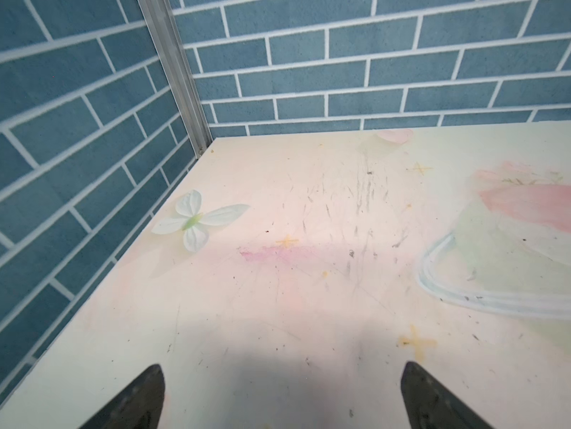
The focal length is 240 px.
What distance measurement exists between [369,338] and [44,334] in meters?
0.33

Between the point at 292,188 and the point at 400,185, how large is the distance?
0.13 m

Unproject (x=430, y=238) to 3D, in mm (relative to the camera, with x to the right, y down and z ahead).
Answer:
(139, 22, 233)

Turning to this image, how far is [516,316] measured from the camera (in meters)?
0.17

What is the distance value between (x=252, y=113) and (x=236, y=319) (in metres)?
0.38

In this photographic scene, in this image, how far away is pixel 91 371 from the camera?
0.575 ft

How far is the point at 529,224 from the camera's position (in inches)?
9.13

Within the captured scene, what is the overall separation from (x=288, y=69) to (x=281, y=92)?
35 millimetres

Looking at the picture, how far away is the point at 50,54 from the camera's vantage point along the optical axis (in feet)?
0.85

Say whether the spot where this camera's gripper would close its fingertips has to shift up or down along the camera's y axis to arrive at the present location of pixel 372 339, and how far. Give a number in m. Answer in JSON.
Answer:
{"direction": "down", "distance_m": 0.027}

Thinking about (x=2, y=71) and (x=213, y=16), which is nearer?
(x=2, y=71)

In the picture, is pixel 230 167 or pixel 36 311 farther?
pixel 230 167

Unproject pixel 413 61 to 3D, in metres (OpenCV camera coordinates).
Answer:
(0.190, -0.210, 0.381)

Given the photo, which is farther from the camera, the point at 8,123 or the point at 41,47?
the point at 41,47

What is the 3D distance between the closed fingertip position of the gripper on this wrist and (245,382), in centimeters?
8.9

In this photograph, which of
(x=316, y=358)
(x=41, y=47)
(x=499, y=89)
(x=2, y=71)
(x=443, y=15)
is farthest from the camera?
(x=499, y=89)

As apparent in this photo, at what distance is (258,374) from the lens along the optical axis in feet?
0.53

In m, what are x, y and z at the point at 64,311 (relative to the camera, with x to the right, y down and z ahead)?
(-0.253, 0.103, 0.261)

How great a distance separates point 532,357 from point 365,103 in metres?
0.38

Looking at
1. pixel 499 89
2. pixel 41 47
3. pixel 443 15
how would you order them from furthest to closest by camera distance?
pixel 499 89, pixel 443 15, pixel 41 47

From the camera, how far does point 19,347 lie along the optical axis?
0.22 m

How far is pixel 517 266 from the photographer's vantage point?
201mm

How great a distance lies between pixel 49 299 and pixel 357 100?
49.3 centimetres

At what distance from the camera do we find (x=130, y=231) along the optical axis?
1.153 feet

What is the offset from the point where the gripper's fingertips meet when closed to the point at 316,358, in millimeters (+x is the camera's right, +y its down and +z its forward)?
(24, 38, 75)

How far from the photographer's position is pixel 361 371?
15.6 centimetres

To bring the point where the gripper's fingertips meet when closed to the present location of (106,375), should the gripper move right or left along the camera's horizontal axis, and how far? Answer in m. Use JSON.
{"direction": "left", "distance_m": 0.134}
